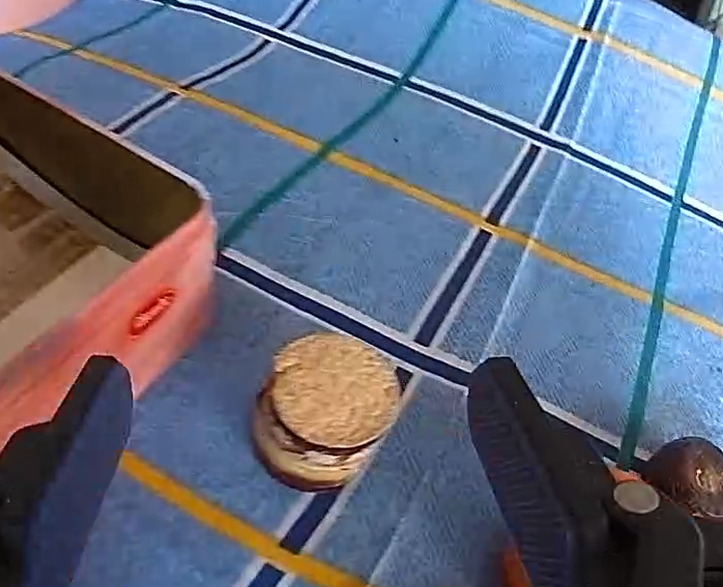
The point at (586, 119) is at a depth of 0.31m.
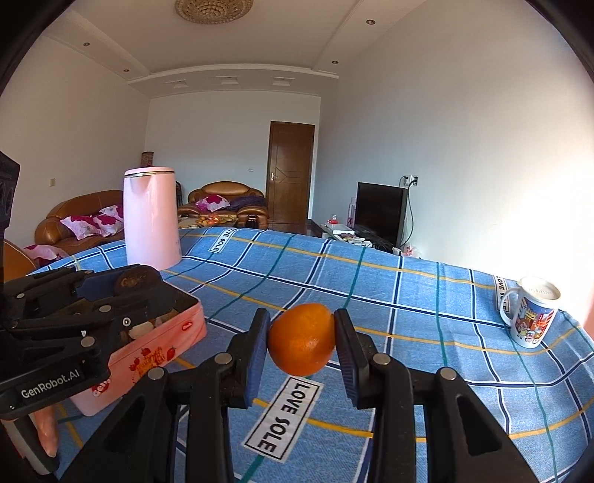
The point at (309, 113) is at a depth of 3.92m.
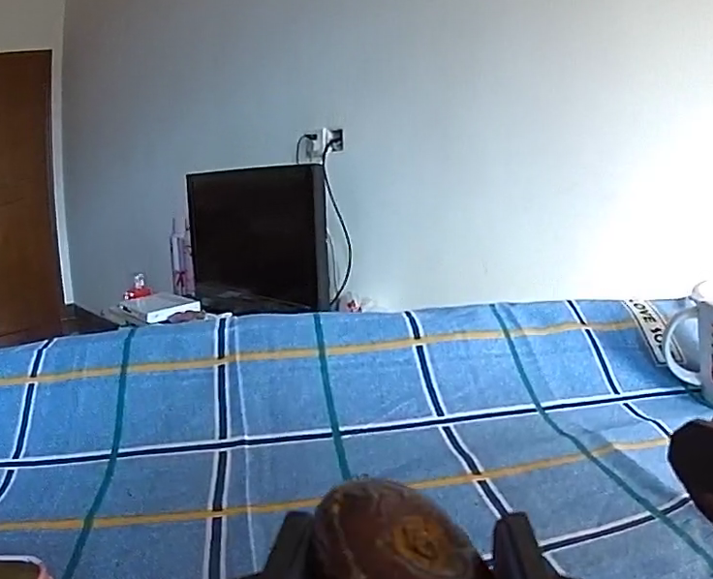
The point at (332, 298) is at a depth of 1.88m.
